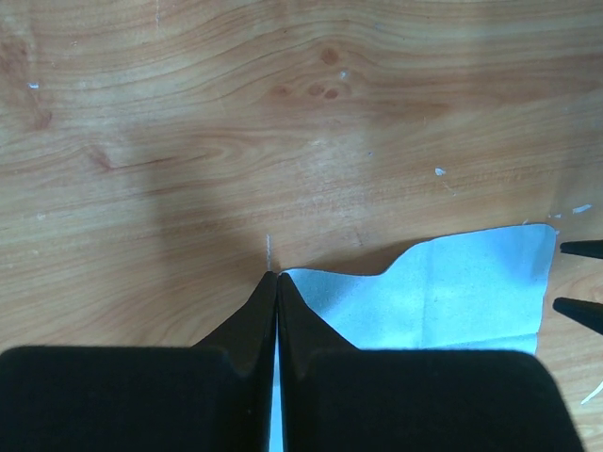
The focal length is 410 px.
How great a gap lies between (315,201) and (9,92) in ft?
0.324

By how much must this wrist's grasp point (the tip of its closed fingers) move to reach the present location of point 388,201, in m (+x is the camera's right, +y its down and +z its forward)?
(0.042, -0.029, 0.003)

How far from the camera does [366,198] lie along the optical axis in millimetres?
149

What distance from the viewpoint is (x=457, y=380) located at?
1.29 inches

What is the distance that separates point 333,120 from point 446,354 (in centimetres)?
11.1

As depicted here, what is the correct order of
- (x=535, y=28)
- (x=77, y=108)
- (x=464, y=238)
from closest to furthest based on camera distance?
(x=77, y=108) → (x=535, y=28) → (x=464, y=238)

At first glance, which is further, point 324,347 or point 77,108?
point 77,108

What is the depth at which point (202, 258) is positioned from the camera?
142 mm

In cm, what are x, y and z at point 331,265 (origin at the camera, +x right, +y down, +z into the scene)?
(1.1, 1.5, 15.5)

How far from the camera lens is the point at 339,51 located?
129 mm

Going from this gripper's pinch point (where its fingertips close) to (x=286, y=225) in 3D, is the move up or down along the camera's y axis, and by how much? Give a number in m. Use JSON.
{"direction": "up", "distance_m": 0.020}

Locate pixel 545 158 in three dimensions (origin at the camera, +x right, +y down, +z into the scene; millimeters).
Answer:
(94, -26, 161)

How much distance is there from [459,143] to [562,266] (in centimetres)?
8.2

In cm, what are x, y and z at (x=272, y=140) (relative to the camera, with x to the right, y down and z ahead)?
(-1.0, -2.8, 13.4)

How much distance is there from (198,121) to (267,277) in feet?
0.181

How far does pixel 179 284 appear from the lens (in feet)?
0.470

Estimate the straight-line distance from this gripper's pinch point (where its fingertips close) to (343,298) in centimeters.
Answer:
3.1

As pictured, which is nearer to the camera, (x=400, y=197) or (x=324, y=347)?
(x=324, y=347)

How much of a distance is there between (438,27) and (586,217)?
10.6 centimetres

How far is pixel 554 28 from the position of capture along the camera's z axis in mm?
143

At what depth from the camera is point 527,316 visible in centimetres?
18.9

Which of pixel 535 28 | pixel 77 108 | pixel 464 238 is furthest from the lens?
pixel 464 238

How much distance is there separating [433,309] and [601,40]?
115 millimetres

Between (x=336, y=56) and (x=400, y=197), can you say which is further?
(x=400, y=197)

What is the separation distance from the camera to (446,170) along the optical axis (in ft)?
0.502

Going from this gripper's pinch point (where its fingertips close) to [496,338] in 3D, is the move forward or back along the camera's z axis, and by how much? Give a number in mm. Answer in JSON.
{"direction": "forward", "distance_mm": 41}

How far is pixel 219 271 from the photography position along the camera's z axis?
145 mm
